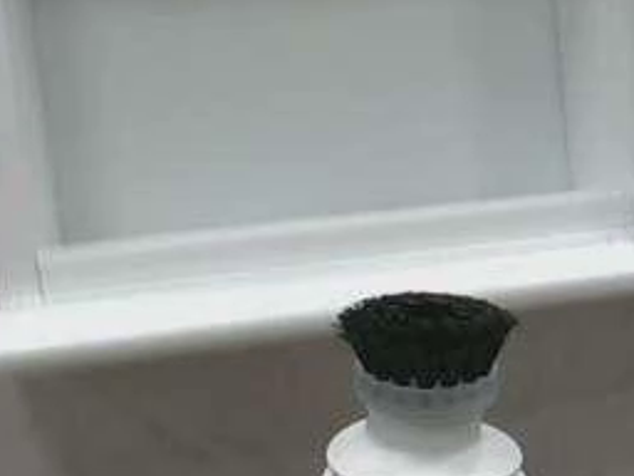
1. distance from camera to the spot at 26,216?
40.9 centimeters
2. How far back from the lens is the spot at 184,38?
50.1 centimeters
3. Work out how far the spot at 305,425 is from the camera's viewpoint.
51.8 centimeters
4. Please estimate how far the spot at 174,442 lies from the spot at 595,105.
27.7 centimeters
5. So how far away from us is the spot at 174,442 in this picture?
51.1 centimeters
